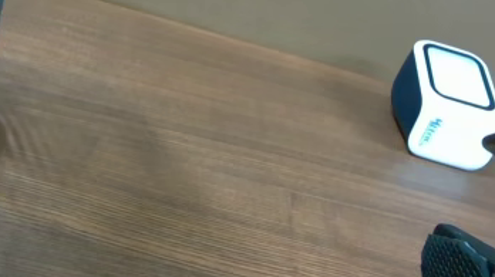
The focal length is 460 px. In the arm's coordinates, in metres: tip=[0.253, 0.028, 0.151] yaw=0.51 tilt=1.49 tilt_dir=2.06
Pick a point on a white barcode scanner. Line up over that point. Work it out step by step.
White barcode scanner: pixel (448, 114)
Going straight down, the gripper lands: below the picture
Error right in the picture ≈ 0.292 m
Error up in the picture ≈ 0.313 m
Picture right, in the arm's axes = (cos(yaw), sin(yaw)) = (cos(0.51), sin(0.51)) = (0.873, 0.488)
Picture up, in the arm's axes = (-sin(yaw), cos(yaw)) = (-0.488, 0.873)
Move = error right × picture right + error up × picture up = 0.292 × (0.873, 0.488) + 0.313 × (-0.488, 0.873) = (0.102, 0.416) m
New position = tip + move = (0.253, 0.028) + (0.102, 0.416) = (0.355, 0.444) m
Distance to move = √(0.102² + 0.416²) = 0.428 m
Lined up to begin with (within 0.02 m)? 0.428 ≥ 0.02, so no
